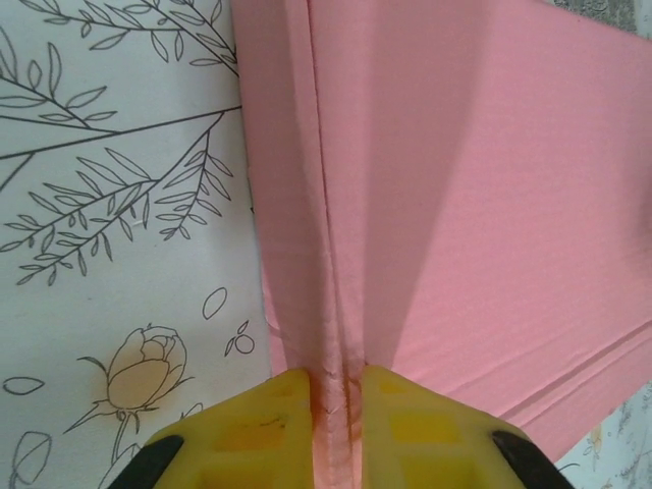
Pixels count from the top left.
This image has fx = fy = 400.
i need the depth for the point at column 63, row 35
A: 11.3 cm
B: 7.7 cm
B: 7.7 cm
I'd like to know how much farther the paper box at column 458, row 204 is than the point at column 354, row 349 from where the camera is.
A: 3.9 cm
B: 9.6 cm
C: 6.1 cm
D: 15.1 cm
A: 3.9 cm
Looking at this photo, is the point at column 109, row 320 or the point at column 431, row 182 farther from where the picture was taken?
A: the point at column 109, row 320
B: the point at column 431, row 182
B: the point at column 431, row 182
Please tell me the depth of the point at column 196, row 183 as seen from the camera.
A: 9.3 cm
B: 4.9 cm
A: 9.3 cm
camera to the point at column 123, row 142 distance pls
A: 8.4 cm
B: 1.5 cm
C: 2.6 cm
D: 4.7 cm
A: 8.4 cm
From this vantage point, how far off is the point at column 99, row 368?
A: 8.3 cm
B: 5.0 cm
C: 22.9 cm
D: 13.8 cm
A: 8.3 cm
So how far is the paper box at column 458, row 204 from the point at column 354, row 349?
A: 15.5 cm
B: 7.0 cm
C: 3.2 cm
B: 7.0 cm
